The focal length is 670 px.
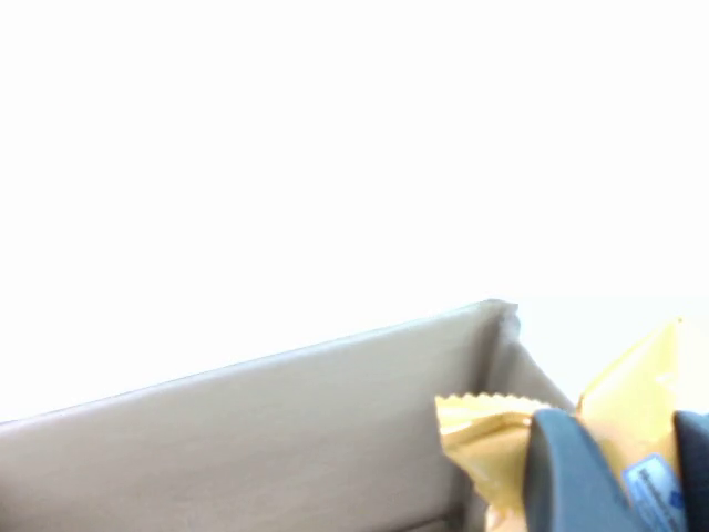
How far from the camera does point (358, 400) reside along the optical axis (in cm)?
37.5

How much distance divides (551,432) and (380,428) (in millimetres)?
301

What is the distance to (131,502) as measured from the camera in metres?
0.35

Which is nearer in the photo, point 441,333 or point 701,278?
point 441,333

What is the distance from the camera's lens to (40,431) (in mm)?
305

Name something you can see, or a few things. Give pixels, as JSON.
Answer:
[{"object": "yellow snack bag", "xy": [632, 426]}]

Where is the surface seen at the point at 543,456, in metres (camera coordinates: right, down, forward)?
(0.029, 0.027, 0.102)

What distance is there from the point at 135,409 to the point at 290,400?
0.08 metres

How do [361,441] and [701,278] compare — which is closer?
[361,441]

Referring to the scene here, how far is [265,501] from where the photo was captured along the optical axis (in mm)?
395

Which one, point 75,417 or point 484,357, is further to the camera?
point 484,357

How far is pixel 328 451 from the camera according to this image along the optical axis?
0.39m

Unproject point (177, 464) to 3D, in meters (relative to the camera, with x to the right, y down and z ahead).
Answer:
(-0.090, 0.095, 0.348)

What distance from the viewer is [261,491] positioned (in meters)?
0.39

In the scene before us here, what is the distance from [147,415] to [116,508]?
0.207ft

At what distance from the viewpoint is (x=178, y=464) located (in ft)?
1.14

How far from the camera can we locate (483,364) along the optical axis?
1.299ft

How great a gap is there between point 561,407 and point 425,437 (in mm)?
104
